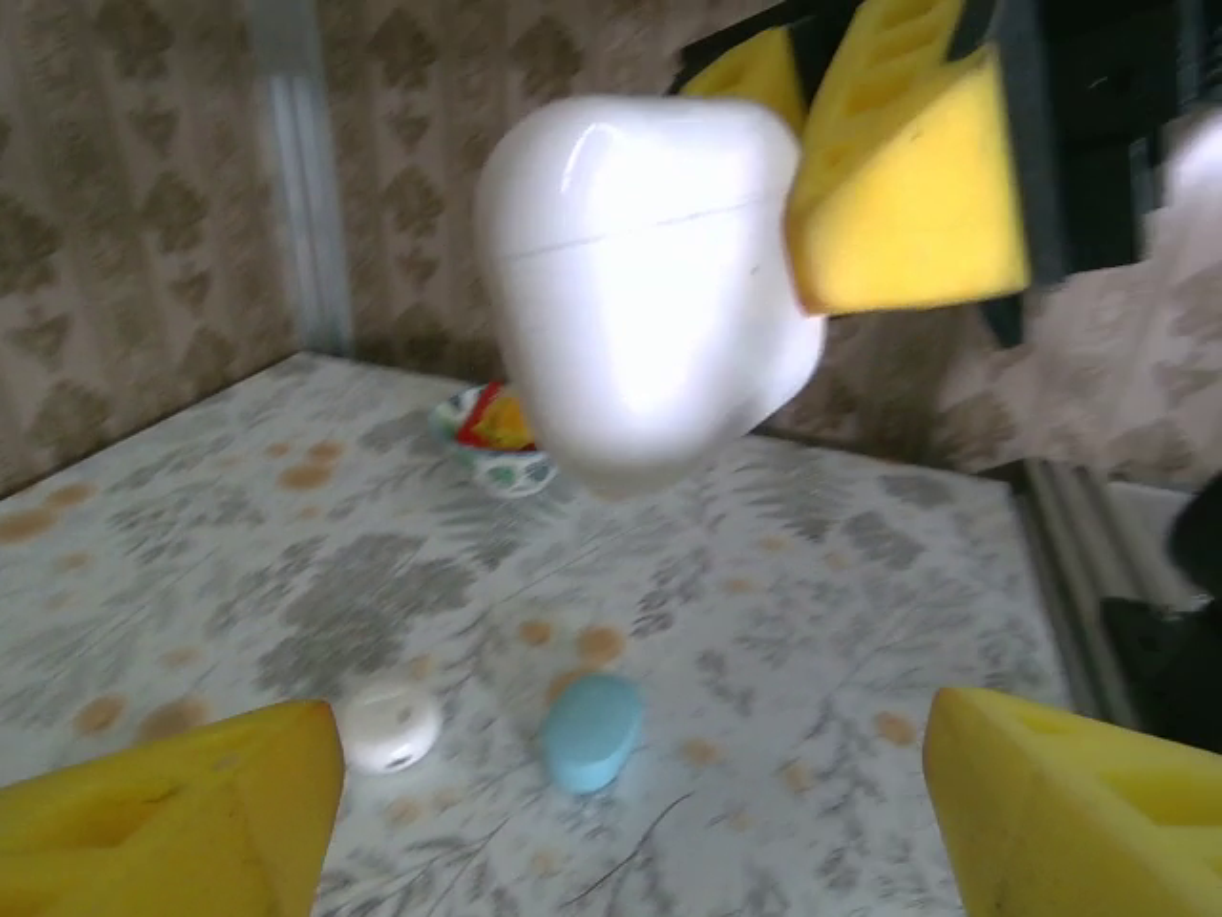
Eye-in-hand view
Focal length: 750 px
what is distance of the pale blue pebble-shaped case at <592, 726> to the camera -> Close to 34.5 cm.
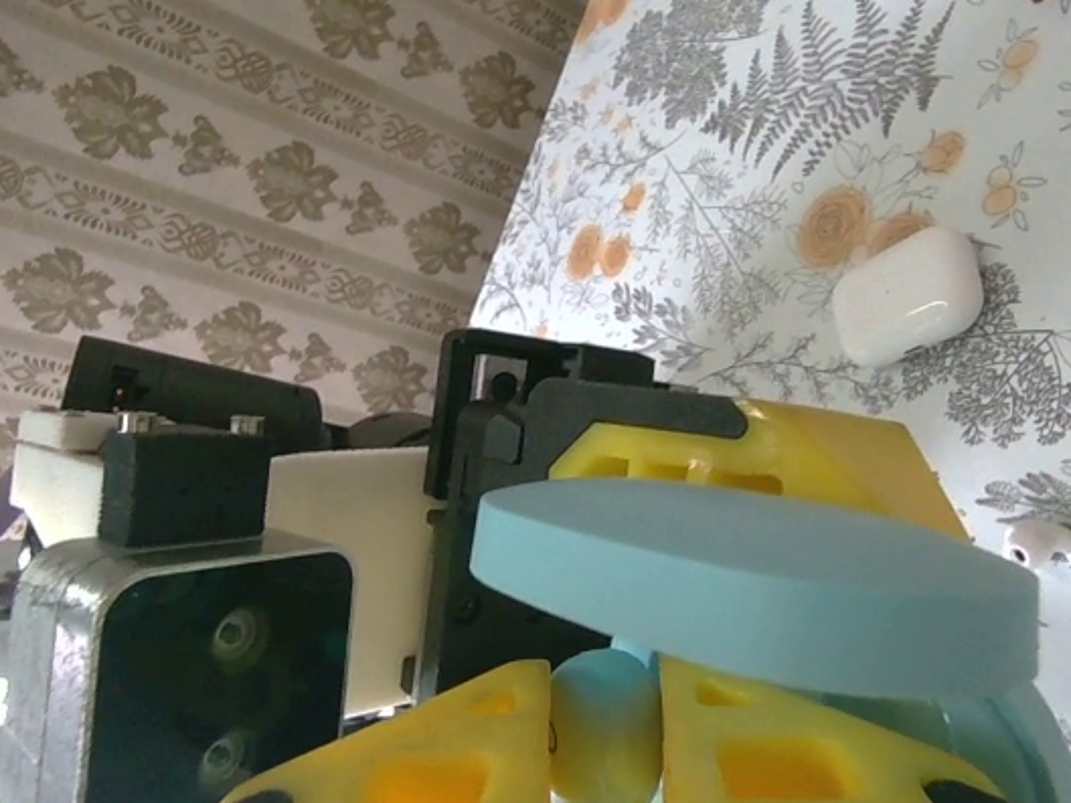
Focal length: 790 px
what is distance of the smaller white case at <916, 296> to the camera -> Close to 29.8 cm.
